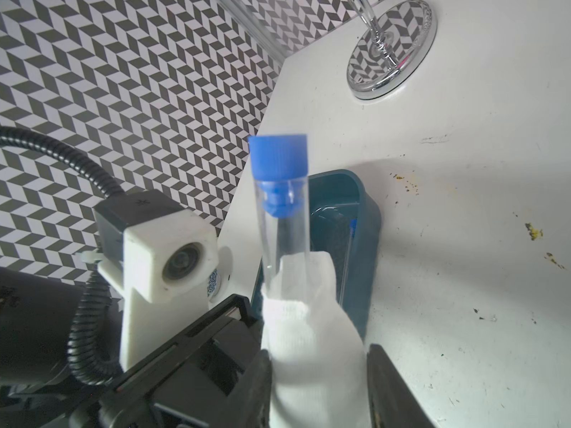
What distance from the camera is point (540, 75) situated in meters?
0.219

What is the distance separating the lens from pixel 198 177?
0.647 meters

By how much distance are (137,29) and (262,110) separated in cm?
31.7

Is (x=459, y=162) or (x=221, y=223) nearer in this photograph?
(x=459, y=162)

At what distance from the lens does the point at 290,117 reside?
22.37 inches

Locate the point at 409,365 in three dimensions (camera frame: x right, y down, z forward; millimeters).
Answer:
(120, 136, 218)

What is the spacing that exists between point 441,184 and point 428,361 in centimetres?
17.0

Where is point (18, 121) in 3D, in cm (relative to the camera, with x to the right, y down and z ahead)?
(-46.3, -14.8, 45.9)

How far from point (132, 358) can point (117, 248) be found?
0.056 m

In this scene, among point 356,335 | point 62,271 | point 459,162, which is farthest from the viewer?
point 62,271

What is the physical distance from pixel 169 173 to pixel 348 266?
0.523 metres

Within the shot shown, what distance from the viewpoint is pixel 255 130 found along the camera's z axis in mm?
724

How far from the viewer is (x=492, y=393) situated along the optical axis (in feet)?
0.557

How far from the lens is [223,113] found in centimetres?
66.7

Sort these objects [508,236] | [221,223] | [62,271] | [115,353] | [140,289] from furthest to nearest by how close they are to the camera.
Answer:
1. [221,223]
2. [62,271]
3. [508,236]
4. [115,353]
5. [140,289]

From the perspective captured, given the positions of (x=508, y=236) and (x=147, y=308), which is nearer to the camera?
(x=147, y=308)

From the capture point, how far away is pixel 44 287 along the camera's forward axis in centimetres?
15.8

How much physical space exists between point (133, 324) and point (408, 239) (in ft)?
0.841

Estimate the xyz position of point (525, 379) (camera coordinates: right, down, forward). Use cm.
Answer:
(17.8, 11.5, 15.9)

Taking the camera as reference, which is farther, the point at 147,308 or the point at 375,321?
the point at 375,321

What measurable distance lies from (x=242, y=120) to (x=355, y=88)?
38.5 centimetres

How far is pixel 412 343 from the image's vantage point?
0.223 meters

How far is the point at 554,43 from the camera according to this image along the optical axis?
8.66 inches
